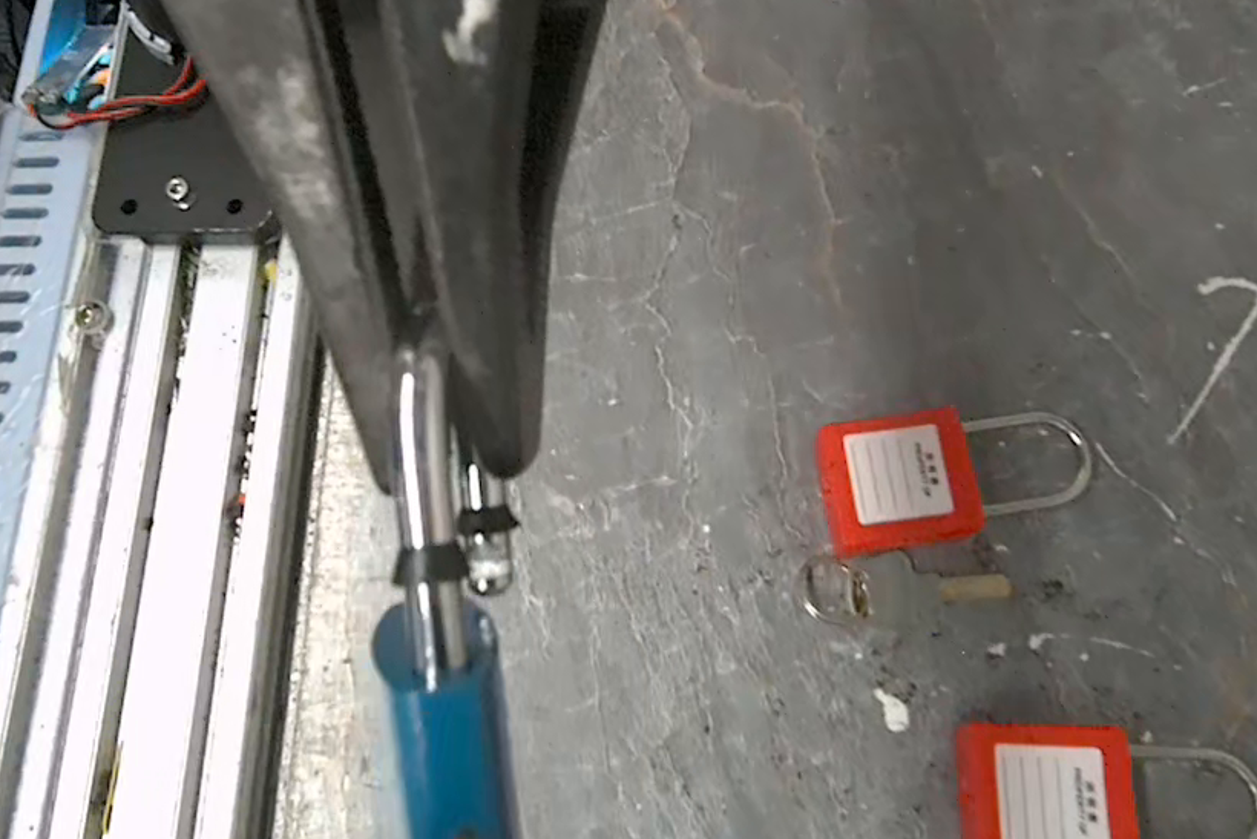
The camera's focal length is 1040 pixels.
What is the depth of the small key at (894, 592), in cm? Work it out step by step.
Physical size: about 5.5 cm
Edges: (801, 578), (973, 604)
Apparent size = sqrt((973 - 801)^2 + (604 - 578)^2) = 174 px
Distance from the camera = focal length * physical size / apparent size = 1040 * 5.5 / 174 = 32.9 cm
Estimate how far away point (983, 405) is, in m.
0.354
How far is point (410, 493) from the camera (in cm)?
11.5
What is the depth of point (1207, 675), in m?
0.323
